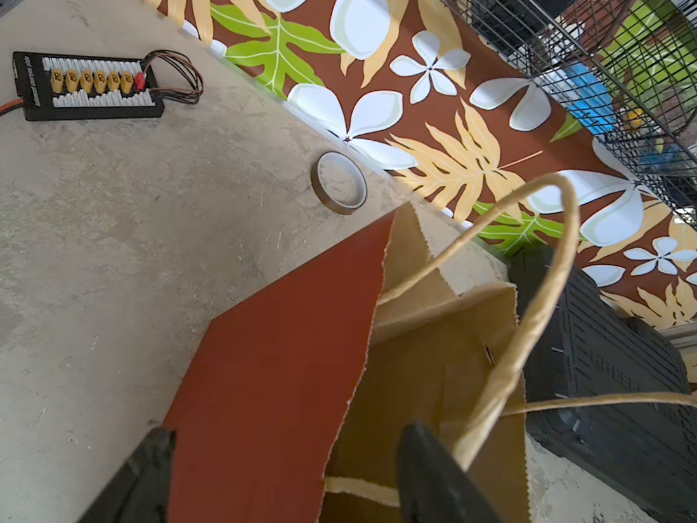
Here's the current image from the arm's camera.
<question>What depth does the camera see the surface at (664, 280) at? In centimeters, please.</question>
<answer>About 81.6 cm.</answer>
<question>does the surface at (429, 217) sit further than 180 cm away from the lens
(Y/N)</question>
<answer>N</answer>
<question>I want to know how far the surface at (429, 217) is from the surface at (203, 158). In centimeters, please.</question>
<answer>Just about 38.3 cm.</answer>
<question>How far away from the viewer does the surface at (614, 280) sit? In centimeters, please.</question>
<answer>The depth is 83.5 cm.</answer>
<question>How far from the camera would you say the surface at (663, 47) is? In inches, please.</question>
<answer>It's roughly 18.8 in from the lens.</answer>
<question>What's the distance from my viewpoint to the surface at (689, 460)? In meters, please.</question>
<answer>Close to 0.733 m.</answer>
